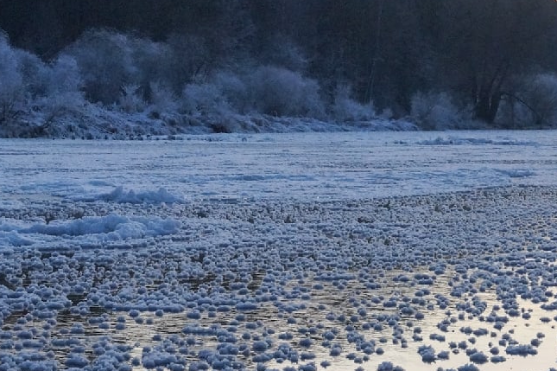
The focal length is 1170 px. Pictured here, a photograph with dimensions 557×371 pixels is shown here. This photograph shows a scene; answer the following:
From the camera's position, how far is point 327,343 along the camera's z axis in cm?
970

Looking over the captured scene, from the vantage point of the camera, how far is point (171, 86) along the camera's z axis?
202 feet

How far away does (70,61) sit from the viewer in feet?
186

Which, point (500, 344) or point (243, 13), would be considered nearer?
point (500, 344)

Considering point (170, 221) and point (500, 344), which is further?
point (170, 221)

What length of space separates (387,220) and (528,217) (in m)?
2.54

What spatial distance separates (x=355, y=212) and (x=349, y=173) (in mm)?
9436

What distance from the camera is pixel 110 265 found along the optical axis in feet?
45.7

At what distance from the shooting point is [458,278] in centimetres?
1323

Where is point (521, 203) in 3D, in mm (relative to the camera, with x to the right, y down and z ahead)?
(4740, 354, 22721)

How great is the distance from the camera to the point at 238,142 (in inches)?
1864

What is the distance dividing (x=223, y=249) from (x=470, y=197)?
9.81 m

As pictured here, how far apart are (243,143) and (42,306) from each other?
3468cm

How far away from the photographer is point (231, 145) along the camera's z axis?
144 feet

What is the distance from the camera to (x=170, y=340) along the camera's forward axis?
31.8 ft

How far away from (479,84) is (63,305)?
68072mm

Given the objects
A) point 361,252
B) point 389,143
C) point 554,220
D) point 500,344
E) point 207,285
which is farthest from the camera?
point 389,143

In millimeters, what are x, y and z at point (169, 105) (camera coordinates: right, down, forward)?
(-5328, -3895, 57566)

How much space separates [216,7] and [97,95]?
17.2 m

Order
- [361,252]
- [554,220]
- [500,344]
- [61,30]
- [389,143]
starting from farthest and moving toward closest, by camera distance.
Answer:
[61,30]
[389,143]
[554,220]
[361,252]
[500,344]

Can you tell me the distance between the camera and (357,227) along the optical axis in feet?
60.0

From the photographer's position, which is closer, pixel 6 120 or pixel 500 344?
pixel 500 344

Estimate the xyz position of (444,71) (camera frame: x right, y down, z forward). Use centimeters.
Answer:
(1120, -769, 7879)
